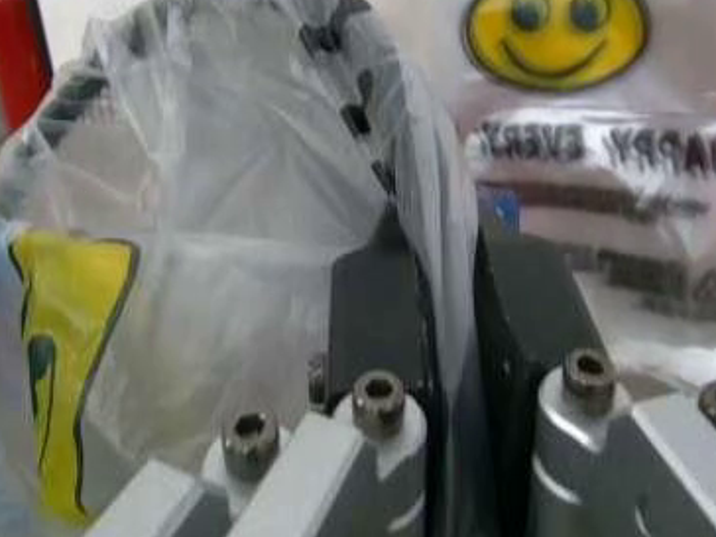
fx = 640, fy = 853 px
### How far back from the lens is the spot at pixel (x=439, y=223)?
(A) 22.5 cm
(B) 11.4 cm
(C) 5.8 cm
B

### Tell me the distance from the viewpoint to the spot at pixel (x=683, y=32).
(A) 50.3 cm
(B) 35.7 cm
B

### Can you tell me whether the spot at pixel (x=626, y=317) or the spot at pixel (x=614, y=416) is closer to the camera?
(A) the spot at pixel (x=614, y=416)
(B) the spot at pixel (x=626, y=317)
A

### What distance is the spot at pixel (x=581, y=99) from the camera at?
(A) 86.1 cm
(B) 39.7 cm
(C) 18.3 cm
B

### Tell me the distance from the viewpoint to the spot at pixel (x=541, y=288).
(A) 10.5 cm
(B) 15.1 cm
A

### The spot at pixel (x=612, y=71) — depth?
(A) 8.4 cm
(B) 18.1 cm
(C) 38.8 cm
C

